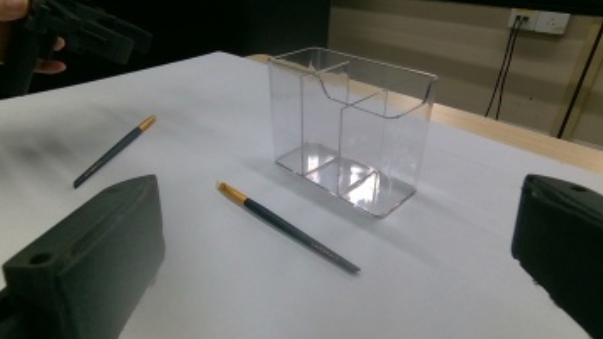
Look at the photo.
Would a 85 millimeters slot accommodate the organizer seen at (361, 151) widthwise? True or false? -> False.
